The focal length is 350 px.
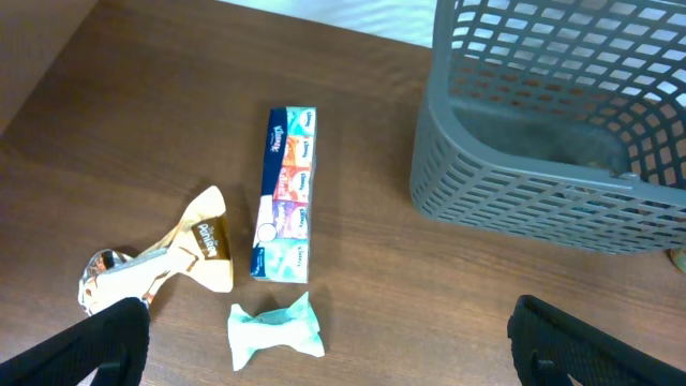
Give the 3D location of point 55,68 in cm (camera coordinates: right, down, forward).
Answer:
(-51.5, -22.4, 61.4)

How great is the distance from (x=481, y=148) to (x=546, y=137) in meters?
0.399

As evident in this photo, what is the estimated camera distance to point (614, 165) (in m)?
0.580

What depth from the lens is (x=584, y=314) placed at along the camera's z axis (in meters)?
0.514

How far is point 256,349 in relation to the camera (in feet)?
1.527

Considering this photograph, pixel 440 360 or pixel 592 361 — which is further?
pixel 440 360

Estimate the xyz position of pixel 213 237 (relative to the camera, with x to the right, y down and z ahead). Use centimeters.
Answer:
(-18.1, 6.1, 48.2)

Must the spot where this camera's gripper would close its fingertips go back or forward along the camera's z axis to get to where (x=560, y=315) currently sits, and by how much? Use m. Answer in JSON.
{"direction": "back", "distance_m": 0.018}

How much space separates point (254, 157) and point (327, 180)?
127mm

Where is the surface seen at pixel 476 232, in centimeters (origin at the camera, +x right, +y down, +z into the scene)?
(21.0, 6.1, 55.2)

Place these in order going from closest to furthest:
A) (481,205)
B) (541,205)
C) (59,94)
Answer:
(541,205) → (481,205) → (59,94)

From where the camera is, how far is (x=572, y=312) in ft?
1.688

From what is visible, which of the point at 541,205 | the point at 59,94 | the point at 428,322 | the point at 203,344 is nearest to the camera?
the point at 541,205

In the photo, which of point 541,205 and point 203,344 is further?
point 203,344

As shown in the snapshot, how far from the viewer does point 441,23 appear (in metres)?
0.321

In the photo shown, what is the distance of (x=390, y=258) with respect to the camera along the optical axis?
527 mm

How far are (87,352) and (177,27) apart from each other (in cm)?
74.9

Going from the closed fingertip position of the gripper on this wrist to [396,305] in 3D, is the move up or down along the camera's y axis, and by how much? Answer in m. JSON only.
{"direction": "down", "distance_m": 0.127}

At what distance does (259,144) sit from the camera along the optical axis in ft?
1.917

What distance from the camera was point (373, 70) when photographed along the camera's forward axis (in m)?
0.662

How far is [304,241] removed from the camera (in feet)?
1.538

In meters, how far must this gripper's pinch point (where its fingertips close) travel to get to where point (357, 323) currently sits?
0.421

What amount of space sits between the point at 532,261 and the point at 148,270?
0.560 m

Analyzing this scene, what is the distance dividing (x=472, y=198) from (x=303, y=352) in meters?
0.298

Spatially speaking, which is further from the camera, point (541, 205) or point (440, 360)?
point (440, 360)

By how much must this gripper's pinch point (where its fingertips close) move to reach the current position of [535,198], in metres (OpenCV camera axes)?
(0.198, -0.028, 0.261)

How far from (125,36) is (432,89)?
635mm
